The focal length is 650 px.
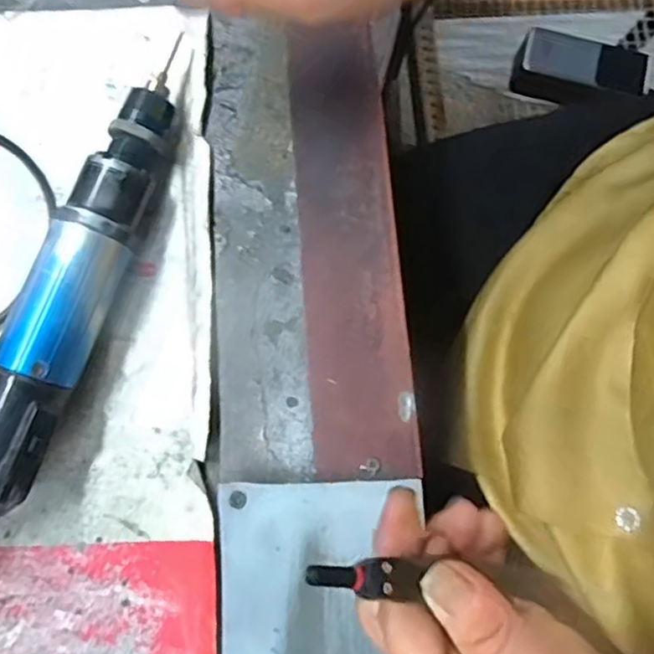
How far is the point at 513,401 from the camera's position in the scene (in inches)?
15.45

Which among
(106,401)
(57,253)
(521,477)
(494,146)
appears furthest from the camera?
(494,146)

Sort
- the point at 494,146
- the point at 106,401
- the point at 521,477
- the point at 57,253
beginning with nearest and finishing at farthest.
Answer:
1. the point at 57,253
2. the point at 106,401
3. the point at 521,477
4. the point at 494,146

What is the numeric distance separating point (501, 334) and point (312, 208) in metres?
0.152

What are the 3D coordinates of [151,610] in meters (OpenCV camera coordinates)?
(-0.081, 0.129, 0.304)

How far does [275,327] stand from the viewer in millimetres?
325

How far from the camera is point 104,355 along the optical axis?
320 mm

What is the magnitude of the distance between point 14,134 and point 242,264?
5.46 inches

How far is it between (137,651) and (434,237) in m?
0.320

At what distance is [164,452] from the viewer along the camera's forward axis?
1.024 ft

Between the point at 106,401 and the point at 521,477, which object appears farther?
the point at 521,477

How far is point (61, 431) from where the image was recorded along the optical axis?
1.028 ft

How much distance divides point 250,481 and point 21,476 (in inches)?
3.97

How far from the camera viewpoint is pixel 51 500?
1.015 ft

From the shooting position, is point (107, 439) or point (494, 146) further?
point (494, 146)

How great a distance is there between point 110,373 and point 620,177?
312mm

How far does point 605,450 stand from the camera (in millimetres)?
348

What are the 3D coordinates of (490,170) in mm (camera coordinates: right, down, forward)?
(121, -116, 485)

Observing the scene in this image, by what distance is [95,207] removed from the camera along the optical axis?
0.290m

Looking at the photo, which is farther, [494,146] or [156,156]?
[494,146]

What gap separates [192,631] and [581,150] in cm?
40.7

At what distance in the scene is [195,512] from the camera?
1.007 ft

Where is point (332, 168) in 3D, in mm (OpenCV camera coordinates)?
(2, -82, 335)
